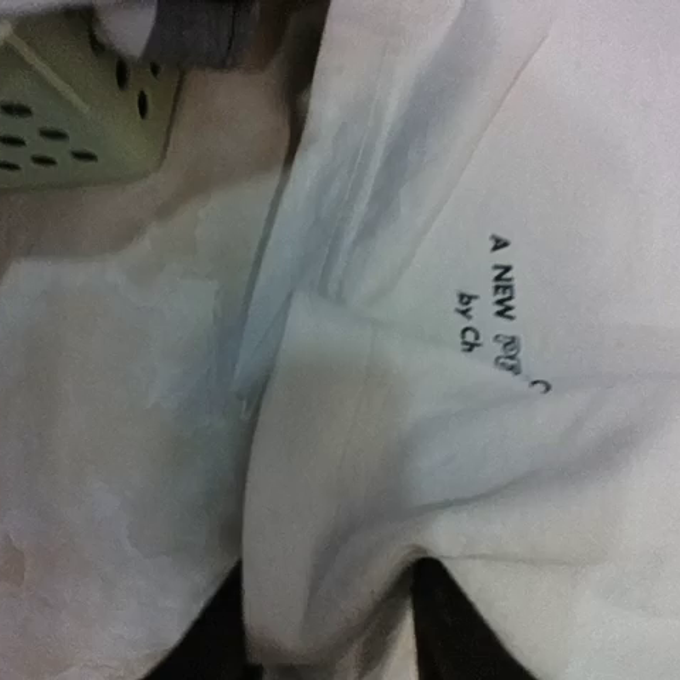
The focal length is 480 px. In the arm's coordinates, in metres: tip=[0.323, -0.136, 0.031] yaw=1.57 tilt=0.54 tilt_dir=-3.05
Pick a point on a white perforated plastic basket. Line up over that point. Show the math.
White perforated plastic basket: pixel (24, 105)
Going straight down, the gripper lands at: (339, 580)
Error right in the picture ~ -0.067 m
Error up in the picture ~ 0.100 m
Picture right, in the arm's axes = (cos(yaw), sin(yaw)) = (cos(1.57), sin(1.57)) = (0.001, 1.000)
Picture up, in the arm's axes = (-sin(yaw), cos(yaw)) = (-1.000, 0.001)
Move = error right * picture right + error up * picture up = -0.067 * (0.001, 1.000) + 0.100 * (-1.000, 0.001) = (-0.100, -0.067) m
Target = tip + move = (0.323, -0.136) + (-0.100, -0.067) = (0.223, -0.203) m
Length of the move = sqrt((-0.100)**2 + (-0.067)**2) = 0.120 m
Already lined up (within 0.02 m)? 0.120 >= 0.02, so no
